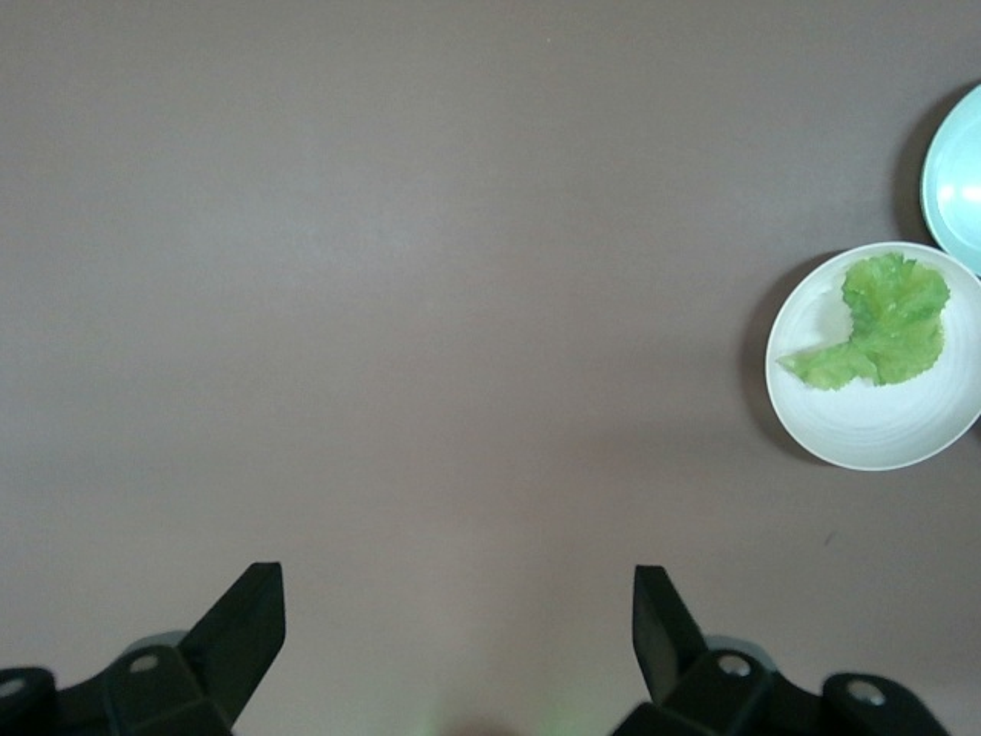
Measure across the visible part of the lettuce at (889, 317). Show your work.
Physical size ≈ 13.9 cm
Endpoints: (835, 389), (927, 269)
Size in pixels = √((927 − 835)² + (389 − 269)²) = 151 px
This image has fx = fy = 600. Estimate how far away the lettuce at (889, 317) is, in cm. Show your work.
Depth = focal length × physical size / size in pixels = 600 × 13.9 / 151 = 55.2 cm
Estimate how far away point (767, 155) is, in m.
0.582
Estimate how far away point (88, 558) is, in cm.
67.2
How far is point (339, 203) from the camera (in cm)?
60.8
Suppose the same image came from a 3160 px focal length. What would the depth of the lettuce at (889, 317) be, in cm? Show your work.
Depth = focal length × physical size / size in pixels = 3160 × 13.9 / 151 = 290.9 cm
